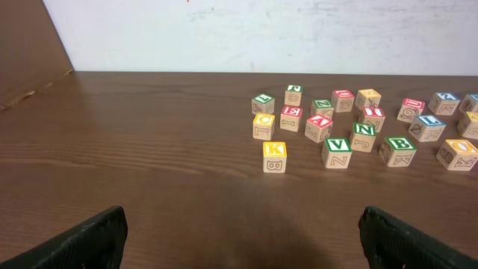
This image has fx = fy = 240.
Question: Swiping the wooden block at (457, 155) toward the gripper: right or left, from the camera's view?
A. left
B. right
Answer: A

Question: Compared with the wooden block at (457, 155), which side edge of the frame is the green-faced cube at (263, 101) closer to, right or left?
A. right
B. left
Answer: B

